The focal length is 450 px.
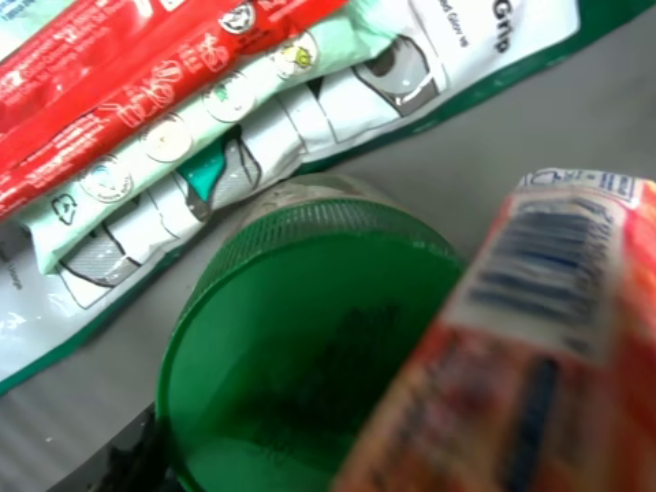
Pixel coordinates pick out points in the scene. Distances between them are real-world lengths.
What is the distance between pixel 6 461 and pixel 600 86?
26.0 cm

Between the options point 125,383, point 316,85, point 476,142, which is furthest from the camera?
point 125,383

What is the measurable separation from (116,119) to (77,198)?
0.027 m

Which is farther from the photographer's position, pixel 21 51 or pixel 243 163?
pixel 243 163

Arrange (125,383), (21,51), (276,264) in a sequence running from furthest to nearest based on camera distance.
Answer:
(125,383)
(21,51)
(276,264)

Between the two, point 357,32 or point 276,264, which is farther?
point 357,32

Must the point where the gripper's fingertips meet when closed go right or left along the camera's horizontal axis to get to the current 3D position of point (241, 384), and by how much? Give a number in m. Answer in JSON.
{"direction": "left", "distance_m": 0.021}

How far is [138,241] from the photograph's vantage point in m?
0.136

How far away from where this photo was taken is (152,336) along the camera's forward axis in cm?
16.8

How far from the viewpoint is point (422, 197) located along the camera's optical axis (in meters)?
0.152

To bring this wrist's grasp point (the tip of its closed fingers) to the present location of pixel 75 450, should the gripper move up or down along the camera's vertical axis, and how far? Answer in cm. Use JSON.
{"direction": "down", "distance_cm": 4.6}

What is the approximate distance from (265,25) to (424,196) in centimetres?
7.6

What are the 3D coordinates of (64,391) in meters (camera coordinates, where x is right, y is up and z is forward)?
(-0.098, -0.054, 0.174)

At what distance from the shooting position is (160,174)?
123 mm

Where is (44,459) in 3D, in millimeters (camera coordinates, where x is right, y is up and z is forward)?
(-110, -84, 183)

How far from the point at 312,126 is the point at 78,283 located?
0.085 m

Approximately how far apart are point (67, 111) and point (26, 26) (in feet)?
0.065

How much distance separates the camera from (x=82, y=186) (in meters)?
0.120

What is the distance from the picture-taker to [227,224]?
0.497ft

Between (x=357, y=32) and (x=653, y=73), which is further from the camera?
(x=653, y=73)

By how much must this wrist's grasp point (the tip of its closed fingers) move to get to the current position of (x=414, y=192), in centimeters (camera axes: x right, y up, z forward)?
(2.2, 5.3, 5.7)

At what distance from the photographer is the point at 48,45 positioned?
0.342ft

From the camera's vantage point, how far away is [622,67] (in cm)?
13.9

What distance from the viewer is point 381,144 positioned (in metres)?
0.146

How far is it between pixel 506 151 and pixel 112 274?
0.132 m

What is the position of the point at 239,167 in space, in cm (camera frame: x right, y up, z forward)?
(-2.5, 2.3, 13.0)

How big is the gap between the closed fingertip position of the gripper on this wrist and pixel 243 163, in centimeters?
7.5
